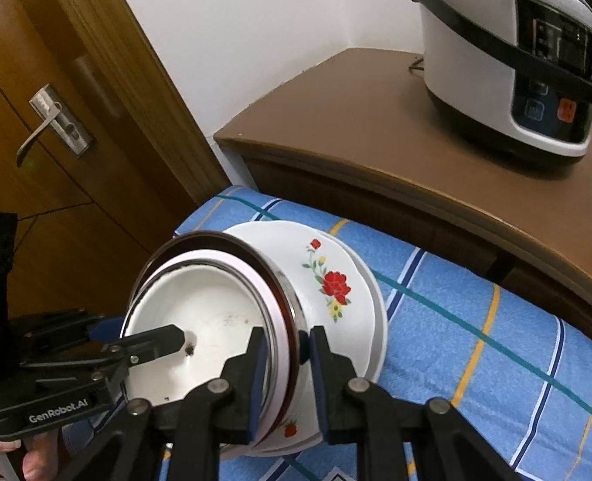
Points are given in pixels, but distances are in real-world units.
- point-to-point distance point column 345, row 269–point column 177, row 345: 12.2 cm
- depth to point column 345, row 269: 18.2 cm
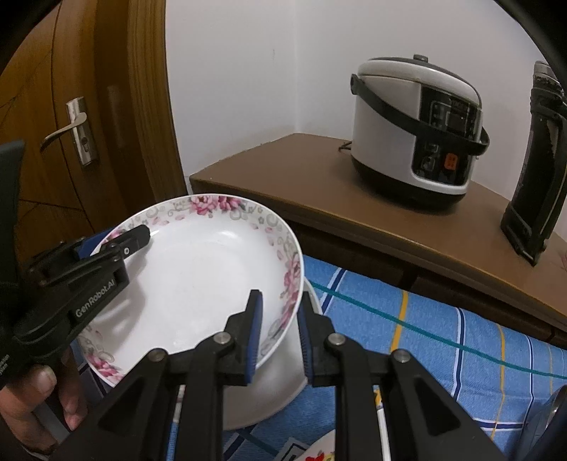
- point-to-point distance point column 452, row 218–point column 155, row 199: 46.1 cm
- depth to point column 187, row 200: 19.4 cm
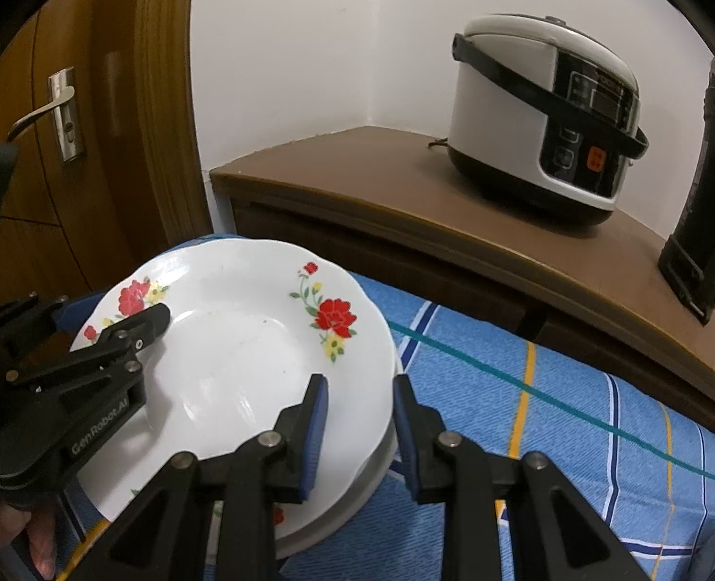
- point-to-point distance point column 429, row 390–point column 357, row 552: 9.5 cm
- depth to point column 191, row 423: 12.0 cm
